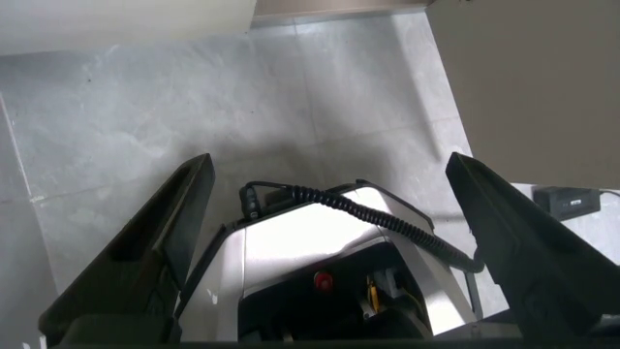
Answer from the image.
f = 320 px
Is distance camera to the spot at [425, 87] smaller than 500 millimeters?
no
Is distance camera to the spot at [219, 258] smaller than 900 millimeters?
yes
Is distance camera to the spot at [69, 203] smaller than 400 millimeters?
no
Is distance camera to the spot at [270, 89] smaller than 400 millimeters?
no
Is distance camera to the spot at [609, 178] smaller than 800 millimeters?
yes
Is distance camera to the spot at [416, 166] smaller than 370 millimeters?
no
